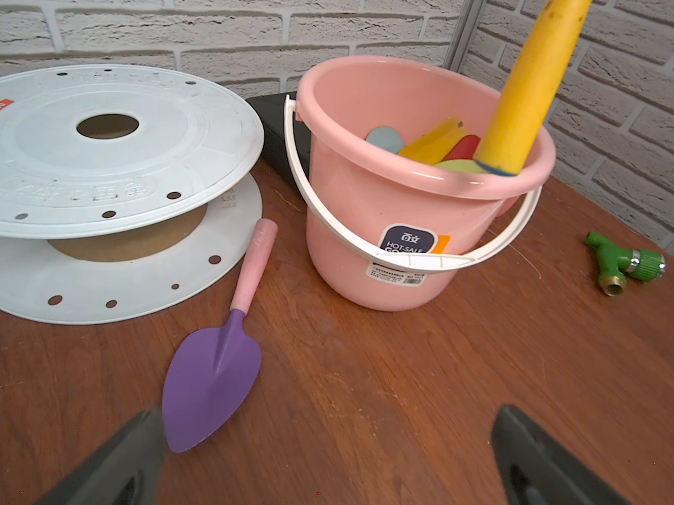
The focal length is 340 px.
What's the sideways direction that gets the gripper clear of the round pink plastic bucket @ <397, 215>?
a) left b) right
a)
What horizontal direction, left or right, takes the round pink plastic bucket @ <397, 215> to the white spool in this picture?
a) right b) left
b)
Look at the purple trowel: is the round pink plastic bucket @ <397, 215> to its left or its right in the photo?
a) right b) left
a)
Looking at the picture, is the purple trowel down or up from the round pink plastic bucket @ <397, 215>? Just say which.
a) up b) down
b)
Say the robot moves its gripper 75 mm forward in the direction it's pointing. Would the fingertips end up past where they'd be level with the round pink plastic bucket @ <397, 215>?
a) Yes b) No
b)
